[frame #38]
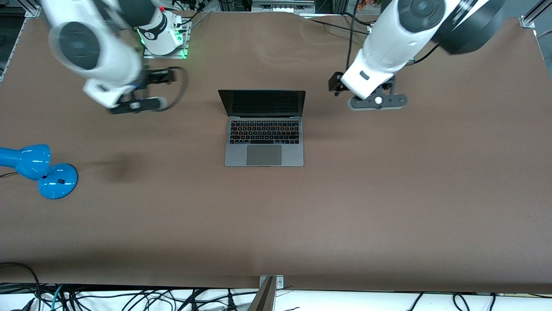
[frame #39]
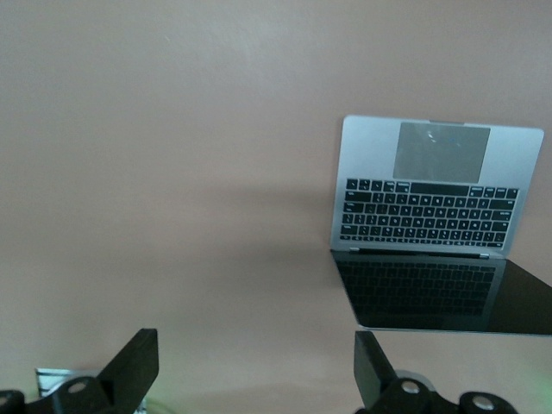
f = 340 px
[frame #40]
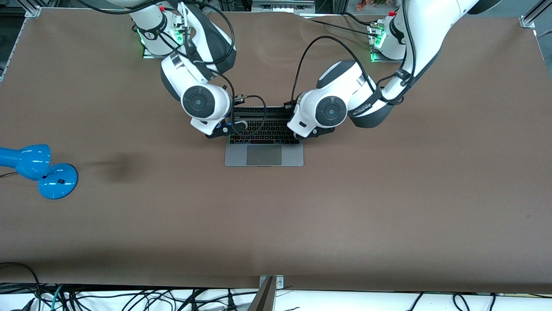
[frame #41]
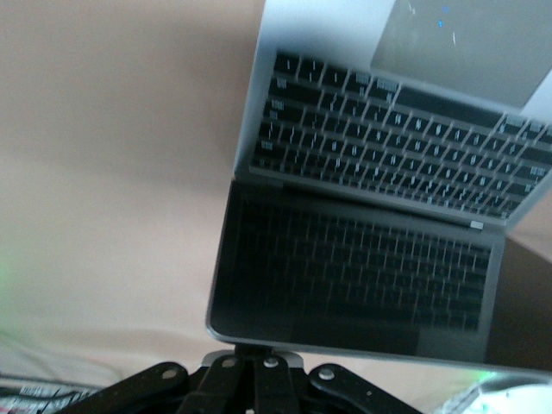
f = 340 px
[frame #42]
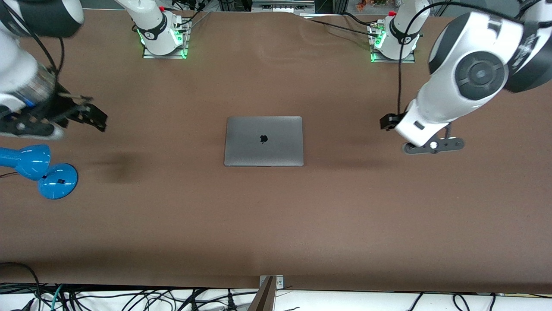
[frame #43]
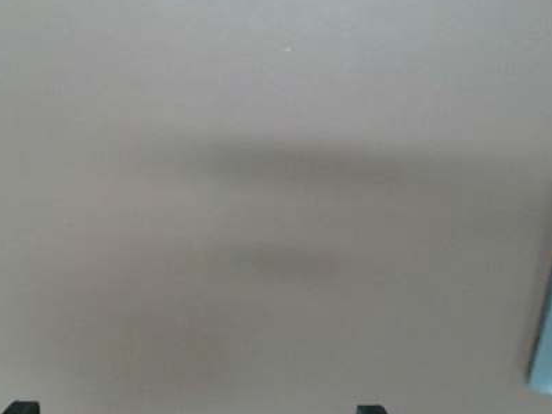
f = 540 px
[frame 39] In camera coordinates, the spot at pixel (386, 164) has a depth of 502 millimeters.
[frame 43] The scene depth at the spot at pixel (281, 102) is 464 millimeters.
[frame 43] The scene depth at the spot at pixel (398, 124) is 465 millimeters.
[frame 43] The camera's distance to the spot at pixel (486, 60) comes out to 446 millimeters.
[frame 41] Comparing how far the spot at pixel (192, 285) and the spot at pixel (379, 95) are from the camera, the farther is the spot at pixel (192, 285).
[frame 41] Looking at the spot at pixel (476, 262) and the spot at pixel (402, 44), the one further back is the spot at pixel (476, 262).
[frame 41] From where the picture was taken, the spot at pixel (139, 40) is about 242 millimeters away.
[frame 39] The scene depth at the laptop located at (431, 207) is 525 millimeters.
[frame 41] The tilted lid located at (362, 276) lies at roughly 264 millimeters from the camera.
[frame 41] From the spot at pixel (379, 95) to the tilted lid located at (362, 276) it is 144 millimeters.
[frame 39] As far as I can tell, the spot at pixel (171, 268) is 552 millimeters from the camera.
